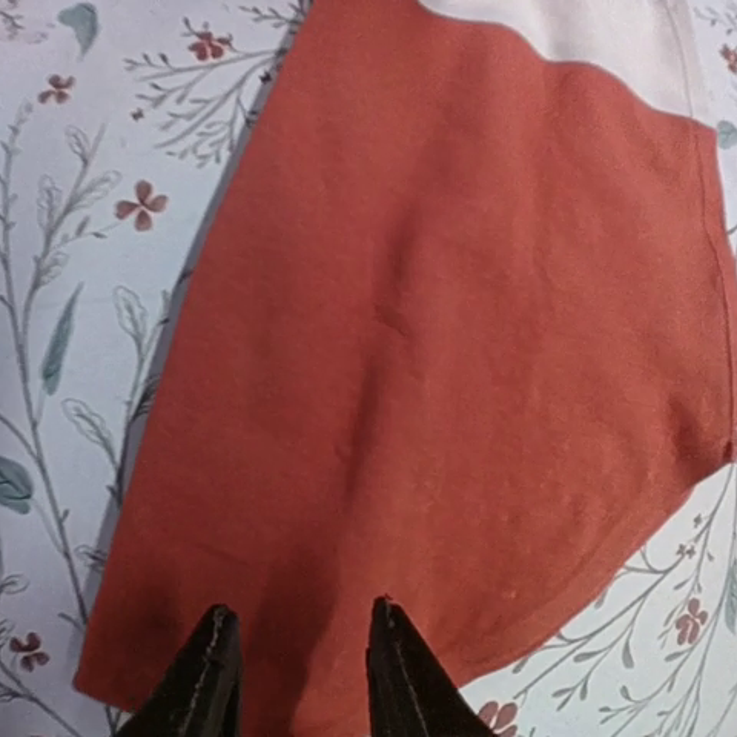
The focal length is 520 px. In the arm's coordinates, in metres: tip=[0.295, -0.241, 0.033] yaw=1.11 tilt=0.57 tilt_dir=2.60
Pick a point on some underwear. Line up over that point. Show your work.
Underwear: at (458, 369)
Where the gripper would land: (299, 587)
Offset right in the image ≈ 0.040 m
Offset up in the image ≈ 0.053 m
Image right, in the arm's axes = (cos(yaw), sin(yaw)) = (cos(1.11), sin(1.11)) = (0.445, 0.896)
Image up, in the arm's axes = (-sin(yaw), cos(yaw)) = (-0.896, 0.445)
Move = offset right * image right + offset up * image up = 0.040 * (0.445, 0.896) + 0.053 * (-0.896, 0.445) = (-0.030, 0.059) m
New position = tip + move = (0.295, -0.241) + (-0.030, 0.059) = (0.265, -0.182) m
Distance to move = sqrt((-0.030)^2 + 0.059^2) = 0.066 m
Lined up to begin with (within 0.02 m)? 0.066 >= 0.02, so no
